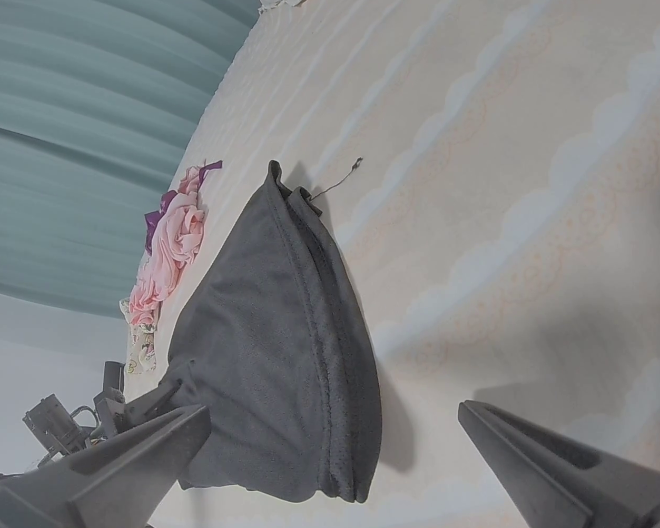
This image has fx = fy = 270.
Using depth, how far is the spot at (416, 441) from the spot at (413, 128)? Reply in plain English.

Close to 16.6 cm.

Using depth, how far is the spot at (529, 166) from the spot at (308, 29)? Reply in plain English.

Close to 42.0 cm.

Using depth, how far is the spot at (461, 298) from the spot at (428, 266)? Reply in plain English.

Close to 2.3 cm.

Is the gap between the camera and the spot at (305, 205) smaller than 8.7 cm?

no

